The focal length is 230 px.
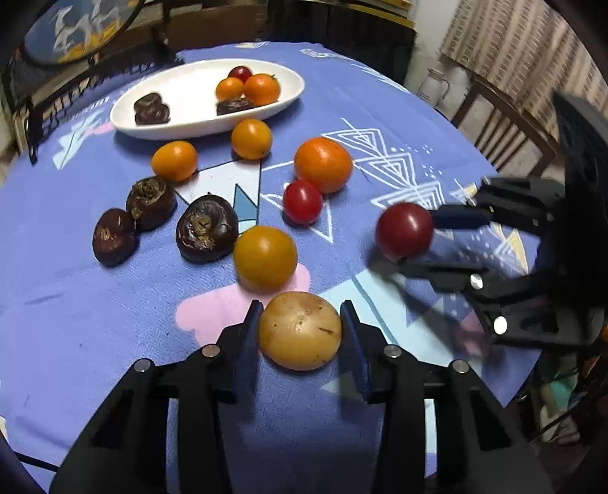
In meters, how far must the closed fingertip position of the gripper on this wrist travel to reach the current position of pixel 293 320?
0.03

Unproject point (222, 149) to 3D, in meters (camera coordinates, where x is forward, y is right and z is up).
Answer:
(0.203, -0.075, 0.097)

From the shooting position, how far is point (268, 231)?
12.1cm

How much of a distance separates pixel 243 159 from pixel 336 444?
0.746ft

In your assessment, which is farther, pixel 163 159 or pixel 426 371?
pixel 163 159

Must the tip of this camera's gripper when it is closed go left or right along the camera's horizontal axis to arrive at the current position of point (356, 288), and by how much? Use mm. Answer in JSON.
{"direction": "right", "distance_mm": 36}

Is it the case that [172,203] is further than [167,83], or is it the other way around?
[167,83]

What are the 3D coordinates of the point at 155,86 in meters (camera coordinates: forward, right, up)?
(0.241, -0.224, 0.251)

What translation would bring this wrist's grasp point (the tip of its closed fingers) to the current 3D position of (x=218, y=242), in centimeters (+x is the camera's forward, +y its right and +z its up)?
(0.4, -4.9, 3.9)

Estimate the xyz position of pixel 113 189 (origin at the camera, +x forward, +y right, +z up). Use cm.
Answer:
(16.3, -17.7, 5.7)

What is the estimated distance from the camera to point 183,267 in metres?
0.14

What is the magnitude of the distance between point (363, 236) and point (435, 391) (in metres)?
0.12

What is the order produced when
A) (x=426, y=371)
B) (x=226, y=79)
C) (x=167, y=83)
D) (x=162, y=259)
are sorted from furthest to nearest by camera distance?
(x=167, y=83), (x=226, y=79), (x=162, y=259), (x=426, y=371)

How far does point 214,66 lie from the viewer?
28.4 cm

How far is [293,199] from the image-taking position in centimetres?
15.3

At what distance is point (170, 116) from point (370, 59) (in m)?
1.40

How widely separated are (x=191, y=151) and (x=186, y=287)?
0.355 ft

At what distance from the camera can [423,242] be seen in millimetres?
124

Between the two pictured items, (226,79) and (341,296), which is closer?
(341,296)

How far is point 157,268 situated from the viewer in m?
0.14

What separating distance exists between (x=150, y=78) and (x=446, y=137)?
1.571 ft

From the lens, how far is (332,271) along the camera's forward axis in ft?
0.50

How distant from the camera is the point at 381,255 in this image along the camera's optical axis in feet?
0.53

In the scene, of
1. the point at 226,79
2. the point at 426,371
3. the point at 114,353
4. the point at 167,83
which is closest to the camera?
the point at 426,371

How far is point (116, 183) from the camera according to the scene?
0.17 m

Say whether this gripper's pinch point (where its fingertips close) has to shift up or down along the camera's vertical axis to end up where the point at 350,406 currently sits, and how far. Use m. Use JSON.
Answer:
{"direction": "down", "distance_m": 0.052}

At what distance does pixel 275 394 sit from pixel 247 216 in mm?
121
